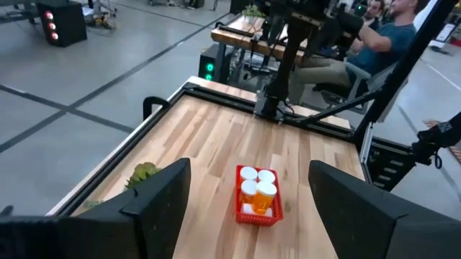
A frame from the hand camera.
### what's the side-to-side gap from the fingers to the white cap at [266, 188]
A rough figure will do.
0.07 m to the right.

### The white cap at [266, 188]: how far above or below the gripper axis, as the wrist camera sees it? A rough figure will do.
Around 0.24 m down, I think.

### How far does the hand need to go straight ahead to be even with the white cap at [266, 188]? A rough figure will do.
0.35 m.

